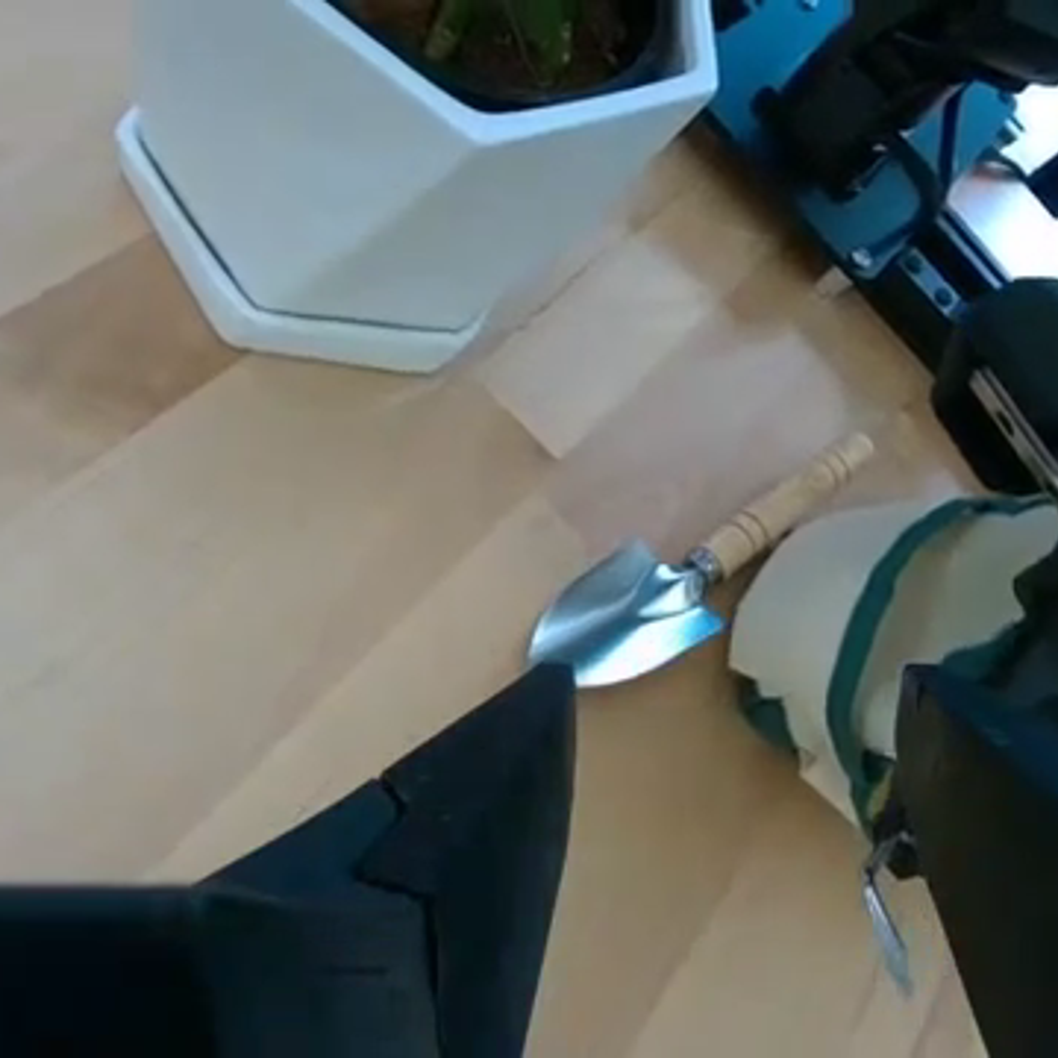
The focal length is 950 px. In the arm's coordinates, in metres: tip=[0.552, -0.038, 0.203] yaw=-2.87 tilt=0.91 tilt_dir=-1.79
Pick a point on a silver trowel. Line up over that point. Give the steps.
Silver trowel: pixel (668, 598)
Going straight down, the gripper lands at: (320, 855)
Gap right in the picture ≈ 0.106 m
Gap up in the picture ≈ 0.092 m
Picture right, in the arm's axes = (cos(yaw), sin(yaw)) = (cos(-2.87), sin(-2.87)) = (-0.963, -0.268)
Picture up, in the arm's axes = (-sin(yaw), cos(yaw)) = (0.268, -0.963)
Move = gap right × picture right + gap up × picture up = 0.106 × (-0.963, -0.268) + 0.092 × (0.268, -0.963) = (-0.077, -0.117) m
Goal = tip + move = (0.552, -0.038) + (-0.077, -0.117) = (0.475, -0.155) m
Length of the move = √((-0.077)² + (-0.117)²) = 0.140 m
Lined up before moving (within 0.02 m)? 0.140 ≥ 0.02, so no
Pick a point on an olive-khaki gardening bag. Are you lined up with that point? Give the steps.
Olive-khaki gardening bag: pixel (856, 653)
Going straight down, the gripper lands at: (320, 855)
Gap right in the picture ≈ 0.118 m
Gap up in the picture ≈ 0.052 m
Picture right, in the arm's axes = (cos(yaw), sin(yaw)) = (cos(-2.87), sin(-2.87)) = (-0.963, -0.268)
Picture up, in the arm's axes = (-sin(yaw), cos(yaw)) = (0.268, -0.963)
Move = gap right × picture right + gap up × picture up = 0.118 × (-0.963, -0.268) + 0.052 × (0.268, -0.963) = (-0.100, -0.082) m
Goal = tip + move = (0.552, -0.038) + (-0.100, -0.082) = (0.452, -0.120) m
Length of the move = √((-0.100)² + (-0.082)²) = 0.129 m
Lined up (within 0.02 m)? 0.129 ≥ 0.02, so no
